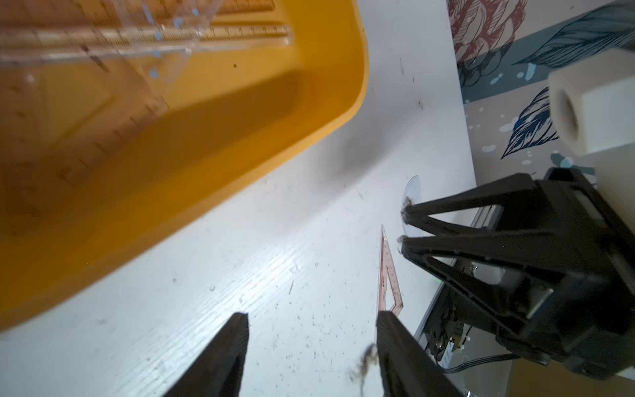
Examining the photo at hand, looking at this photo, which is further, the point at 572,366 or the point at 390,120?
the point at 390,120

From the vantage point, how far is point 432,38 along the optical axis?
1.255 ft

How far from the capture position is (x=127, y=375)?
0.414ft

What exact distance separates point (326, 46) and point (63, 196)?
0.184 meters

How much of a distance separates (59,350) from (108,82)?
0.130 meters

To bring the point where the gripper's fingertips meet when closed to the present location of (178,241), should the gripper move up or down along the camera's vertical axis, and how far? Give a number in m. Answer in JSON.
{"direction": "up", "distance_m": 0.022}

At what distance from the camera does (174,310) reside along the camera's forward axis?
141 mm

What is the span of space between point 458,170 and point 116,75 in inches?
20.46

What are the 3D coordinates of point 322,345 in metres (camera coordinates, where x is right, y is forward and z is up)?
(0.008, 0.217, -0.138)

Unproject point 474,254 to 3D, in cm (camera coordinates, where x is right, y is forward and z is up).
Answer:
(10.3, 14.3, -3.6)

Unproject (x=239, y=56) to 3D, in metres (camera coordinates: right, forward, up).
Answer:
(-0.055, 0.165, 0.096)

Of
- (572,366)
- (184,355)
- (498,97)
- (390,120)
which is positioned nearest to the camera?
(572,366)

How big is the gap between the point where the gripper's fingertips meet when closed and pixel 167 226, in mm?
69

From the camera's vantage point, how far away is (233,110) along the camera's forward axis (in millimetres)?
163

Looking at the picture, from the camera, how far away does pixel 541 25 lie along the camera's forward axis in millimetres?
407

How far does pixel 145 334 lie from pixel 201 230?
0.063 m

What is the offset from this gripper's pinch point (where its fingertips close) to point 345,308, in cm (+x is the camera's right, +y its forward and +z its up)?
(3.3, 14.3, -6.4)

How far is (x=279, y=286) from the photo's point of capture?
7.42 inches

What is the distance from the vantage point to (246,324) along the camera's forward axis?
93 millimetres

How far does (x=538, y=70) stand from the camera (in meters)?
0.434

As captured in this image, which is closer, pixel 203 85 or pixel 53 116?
pixel 53 116

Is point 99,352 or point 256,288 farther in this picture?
point 256,288

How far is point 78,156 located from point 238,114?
0.297 ft

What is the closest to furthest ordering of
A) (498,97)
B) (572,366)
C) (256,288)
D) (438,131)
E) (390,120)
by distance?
(572,366), (256,288), (390,120), (438,131), (498,97)

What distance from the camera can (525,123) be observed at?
0.483 metres

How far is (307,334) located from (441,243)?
14.1cm

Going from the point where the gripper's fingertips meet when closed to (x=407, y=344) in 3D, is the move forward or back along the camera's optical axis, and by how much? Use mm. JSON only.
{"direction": "back", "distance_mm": 22}
